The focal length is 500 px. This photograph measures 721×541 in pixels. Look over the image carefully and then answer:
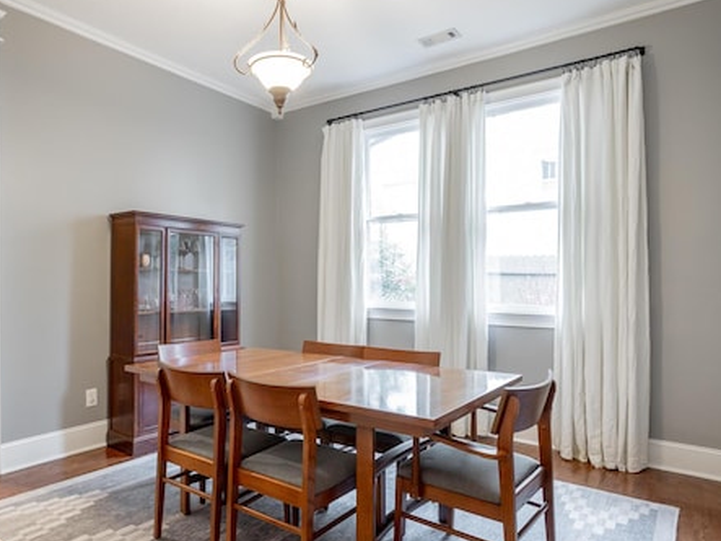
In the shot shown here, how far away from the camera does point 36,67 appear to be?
313 cm

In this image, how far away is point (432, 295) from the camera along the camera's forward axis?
3949mm

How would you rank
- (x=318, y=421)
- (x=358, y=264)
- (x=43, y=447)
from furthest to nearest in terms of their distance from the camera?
(x=358, y=264) → (x=43, y=447) → (x=318, y=421)

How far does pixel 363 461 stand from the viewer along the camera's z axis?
177 cm

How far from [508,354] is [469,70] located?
86.3 inches

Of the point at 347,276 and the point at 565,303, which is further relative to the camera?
the point at 347,276

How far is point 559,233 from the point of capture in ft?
11.5

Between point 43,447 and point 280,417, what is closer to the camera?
point 280,417

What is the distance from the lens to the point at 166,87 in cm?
399

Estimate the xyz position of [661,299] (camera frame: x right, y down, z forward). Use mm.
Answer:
(1868, 188, 3227)

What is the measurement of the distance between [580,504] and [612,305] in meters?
1.25

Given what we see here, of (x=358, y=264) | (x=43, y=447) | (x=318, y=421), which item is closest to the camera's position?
(x=318, y=421)

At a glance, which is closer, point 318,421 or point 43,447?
point 318,421

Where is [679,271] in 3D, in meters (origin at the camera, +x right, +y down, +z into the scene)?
(1.94, 0.02, 3.18)

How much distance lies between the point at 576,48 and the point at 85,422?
14.0ft

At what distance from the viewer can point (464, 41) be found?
375 centimetres

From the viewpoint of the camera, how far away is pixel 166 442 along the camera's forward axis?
2123 mm

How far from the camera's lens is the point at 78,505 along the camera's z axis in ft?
8.00

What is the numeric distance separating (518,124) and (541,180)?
0.46m

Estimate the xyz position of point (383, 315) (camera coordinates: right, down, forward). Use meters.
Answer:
(0.19, 0.40, 4.34)

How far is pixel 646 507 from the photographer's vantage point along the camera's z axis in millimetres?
2627

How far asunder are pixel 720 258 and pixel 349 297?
8.49 feet

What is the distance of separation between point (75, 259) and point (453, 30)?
307 centimetres
